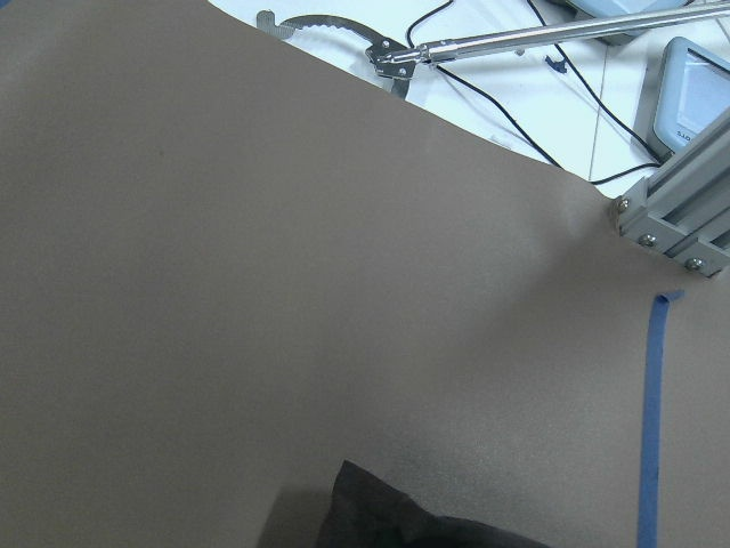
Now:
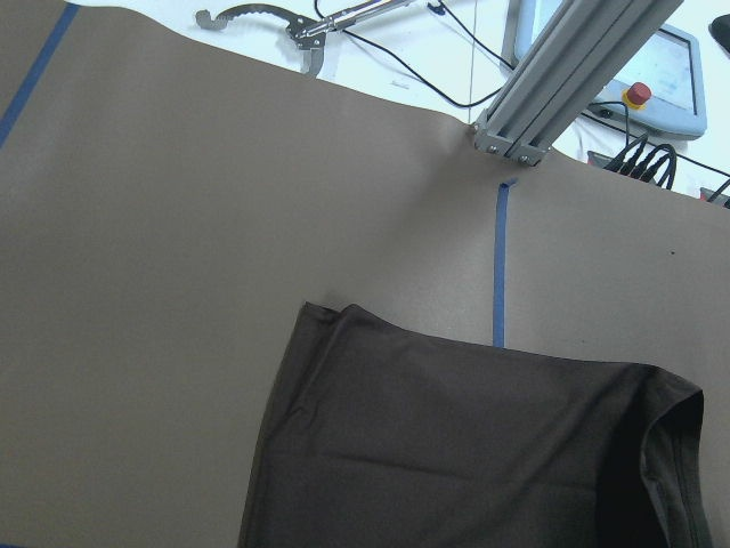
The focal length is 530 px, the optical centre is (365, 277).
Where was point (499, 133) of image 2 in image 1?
[665, 216]
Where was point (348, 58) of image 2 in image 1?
[438, 100]
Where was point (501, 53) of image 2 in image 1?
[633, 127]
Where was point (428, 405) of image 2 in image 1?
out of view
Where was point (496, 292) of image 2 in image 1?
[645, 485]
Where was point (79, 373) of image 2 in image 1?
out of view
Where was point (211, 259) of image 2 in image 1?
[154, 339]
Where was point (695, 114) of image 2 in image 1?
out of view
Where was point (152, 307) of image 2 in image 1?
[13, 411]
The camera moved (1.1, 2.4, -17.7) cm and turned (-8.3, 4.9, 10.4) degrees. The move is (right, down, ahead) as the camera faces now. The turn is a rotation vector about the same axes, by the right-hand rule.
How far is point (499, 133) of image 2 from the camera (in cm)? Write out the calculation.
In image 1: (665, 216)
Lens distortion: small
Without the rotation = (665, 216) rotated by (8.3, -4.9, -10.4) degrees = (595, 92)
Disparity in x = 595 - 499 = 96 px
Pixels from centre = 595 - 365 = 230 px
Depth = (focal length × move right - pixels from centre × move ahead) / disparity = (530 × 1.1 - 230 × (-17.7)) / 96 = (583 - (-4071)) / 96 = 4654 / 96 = 48.5 cm
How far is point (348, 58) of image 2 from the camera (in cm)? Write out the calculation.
In image 1: (438, 100)
Lens distortion: small
Without the rotation = (438, 100) rotated by (8.3, -4.9, -10.4) degrees = (353, 4)
Disparity in y = 4 - 58 = -54 px
Pixels from centre = 4 - 277 = -273 px
Depth = (focal length × move down - pixels from centre × move ahead) / disparity = (530 × 2.4 - (-273) × (-17.7)) / (-54) = (1272 - 4832.1) / (-54) = -3560.1 / (-54) = 65.9 cm
